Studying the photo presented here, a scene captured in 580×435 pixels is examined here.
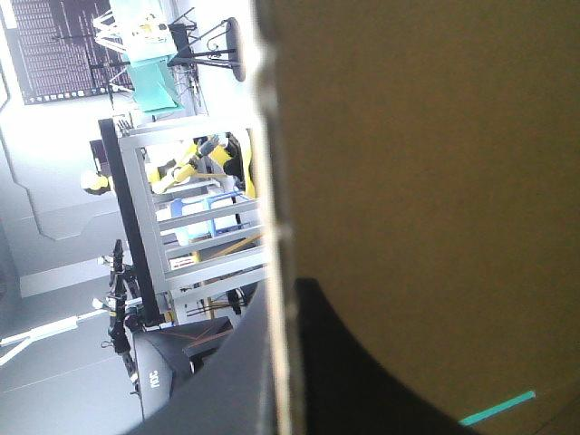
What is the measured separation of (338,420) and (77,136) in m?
4.967

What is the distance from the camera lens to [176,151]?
10.927 ft

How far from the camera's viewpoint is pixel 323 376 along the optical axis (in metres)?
0.073

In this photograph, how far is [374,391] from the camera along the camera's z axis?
0.069 metres

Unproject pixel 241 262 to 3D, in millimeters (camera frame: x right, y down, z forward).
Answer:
(-189, 284, 1888)

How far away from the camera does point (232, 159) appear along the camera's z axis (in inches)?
122.84

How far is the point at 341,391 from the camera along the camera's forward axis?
69 mm

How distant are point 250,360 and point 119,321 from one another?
2.053m

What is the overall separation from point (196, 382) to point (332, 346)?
25mm

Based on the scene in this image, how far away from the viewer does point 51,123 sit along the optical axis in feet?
14.604

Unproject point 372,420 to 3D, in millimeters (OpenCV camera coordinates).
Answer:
(11, 30, 60)

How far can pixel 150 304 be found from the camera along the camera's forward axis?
181.8 centimetres

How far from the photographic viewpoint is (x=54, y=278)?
15.356 ft

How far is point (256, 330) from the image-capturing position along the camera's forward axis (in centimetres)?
8.9

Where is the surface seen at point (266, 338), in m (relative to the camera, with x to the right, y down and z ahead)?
(-0.004, 0.028, 0.086)
